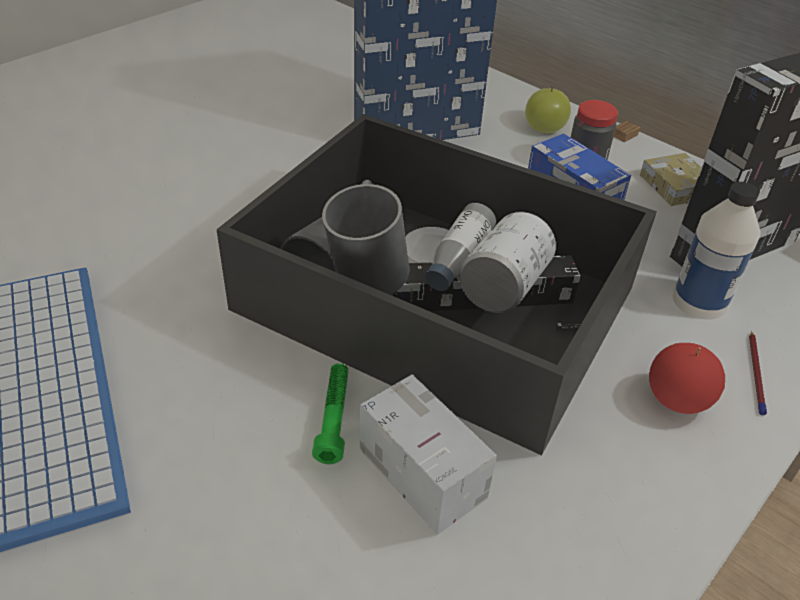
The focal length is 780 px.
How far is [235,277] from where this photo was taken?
875mm

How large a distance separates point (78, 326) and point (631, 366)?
2.044ft

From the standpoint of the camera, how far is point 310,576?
679 millimetres

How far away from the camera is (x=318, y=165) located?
96.3cm

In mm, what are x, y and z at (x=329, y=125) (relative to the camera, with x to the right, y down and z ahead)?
(-113, -279, 1243)

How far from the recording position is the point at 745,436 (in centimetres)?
81.4

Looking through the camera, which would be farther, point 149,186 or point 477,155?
point 149,186

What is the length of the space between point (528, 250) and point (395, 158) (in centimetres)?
28.7

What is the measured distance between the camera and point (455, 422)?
0.721 metres

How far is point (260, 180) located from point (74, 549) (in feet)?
1.940

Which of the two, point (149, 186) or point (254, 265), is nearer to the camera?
point (254, 265)

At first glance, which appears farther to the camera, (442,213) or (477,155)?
(442,213)

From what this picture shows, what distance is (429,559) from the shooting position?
69.6 cm

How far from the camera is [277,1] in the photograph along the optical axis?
62.88 inches

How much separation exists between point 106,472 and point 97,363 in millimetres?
148

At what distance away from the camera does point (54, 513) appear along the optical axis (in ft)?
2.281

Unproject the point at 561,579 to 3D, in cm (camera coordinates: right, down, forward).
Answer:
(14.3, 24.7, 68.7)
